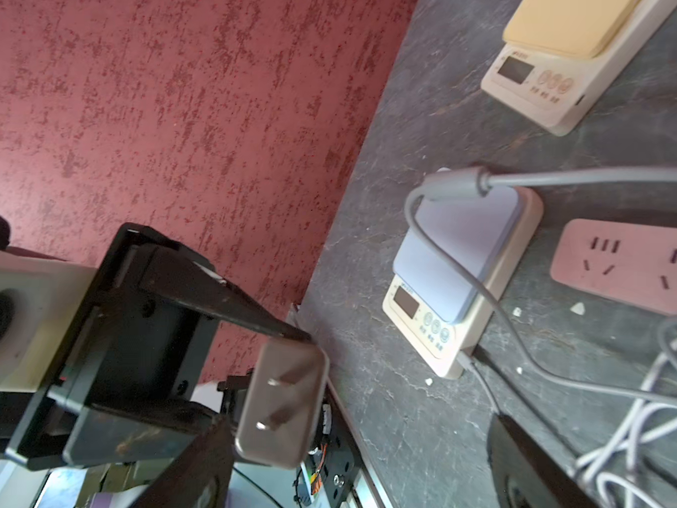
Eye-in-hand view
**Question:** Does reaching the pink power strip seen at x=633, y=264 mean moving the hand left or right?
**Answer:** right

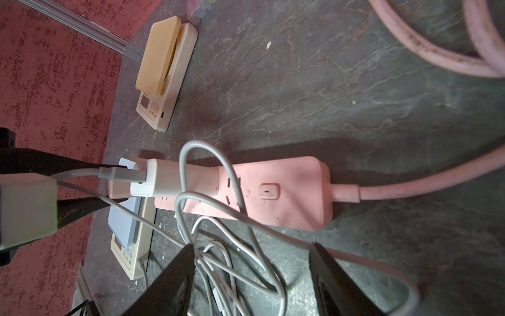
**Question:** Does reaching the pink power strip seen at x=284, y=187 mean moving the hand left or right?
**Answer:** right

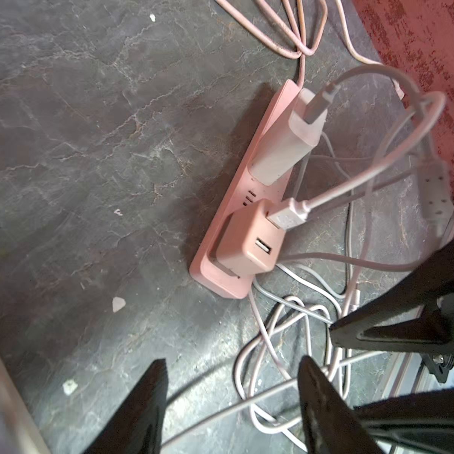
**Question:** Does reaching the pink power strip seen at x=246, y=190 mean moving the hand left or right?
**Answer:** right

